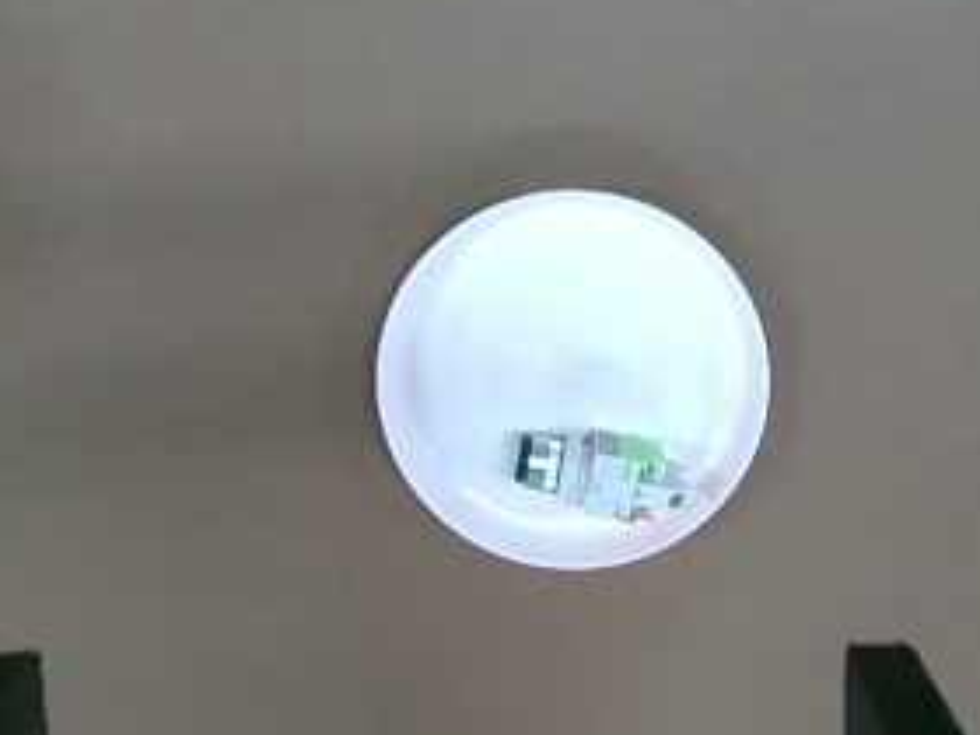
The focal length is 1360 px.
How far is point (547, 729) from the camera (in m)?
0.68
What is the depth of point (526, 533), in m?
0.65
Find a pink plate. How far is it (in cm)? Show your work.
Pixel: (572, 299)
Edge pixels: (435, 243), (710, 517)
Size in the image = √((710 - 435)² + (517 - 243)²) = 388 px
Physical size ≈ 18.4 cm
Distance = focal length · physical size / size in the image = 1360 · 18.4 / 388 = 64.5 cm
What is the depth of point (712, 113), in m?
0.64
